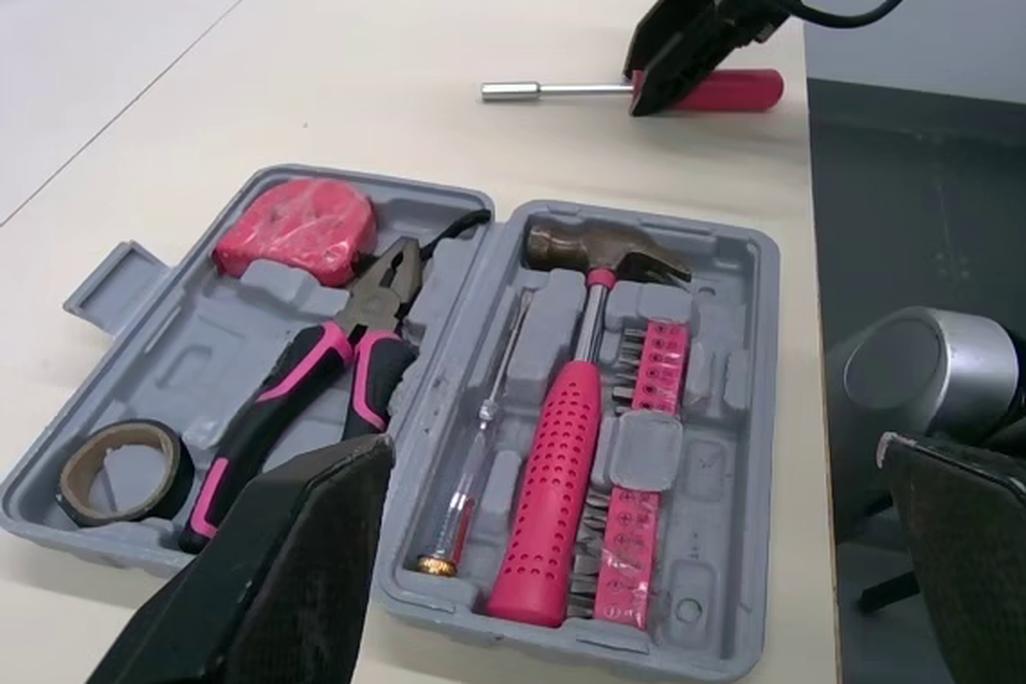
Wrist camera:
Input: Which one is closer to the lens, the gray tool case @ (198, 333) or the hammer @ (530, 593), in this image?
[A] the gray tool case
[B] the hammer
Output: [B] the hammer
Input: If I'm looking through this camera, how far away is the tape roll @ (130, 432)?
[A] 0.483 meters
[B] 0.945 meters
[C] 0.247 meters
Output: [C] 0.247 meters
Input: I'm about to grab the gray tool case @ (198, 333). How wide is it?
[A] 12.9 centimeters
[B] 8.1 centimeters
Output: [A] 12.9 centimeters
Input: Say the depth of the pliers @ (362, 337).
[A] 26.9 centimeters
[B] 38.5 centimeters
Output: [A] 26.9 centimeters
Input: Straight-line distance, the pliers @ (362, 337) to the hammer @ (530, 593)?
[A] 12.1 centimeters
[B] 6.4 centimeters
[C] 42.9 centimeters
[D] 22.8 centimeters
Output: [A] 12.1 centimeters
